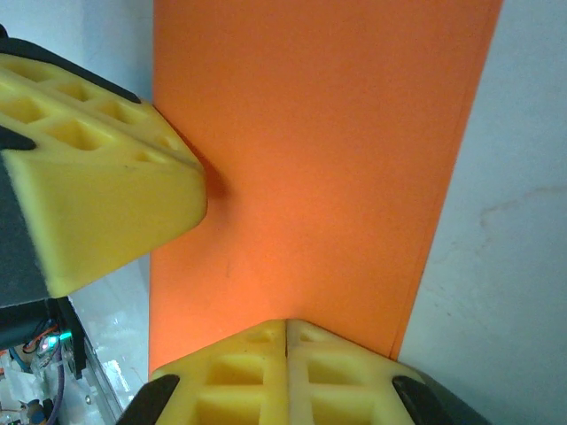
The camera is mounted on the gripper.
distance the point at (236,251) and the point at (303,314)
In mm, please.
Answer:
30
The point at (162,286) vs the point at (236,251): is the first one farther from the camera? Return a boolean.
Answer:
True
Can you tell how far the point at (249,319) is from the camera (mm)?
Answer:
108
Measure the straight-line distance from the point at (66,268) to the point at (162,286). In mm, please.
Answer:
81
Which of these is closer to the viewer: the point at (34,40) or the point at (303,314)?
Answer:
point at (303,314)
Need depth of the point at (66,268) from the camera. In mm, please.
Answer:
75
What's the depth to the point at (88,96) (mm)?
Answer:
97
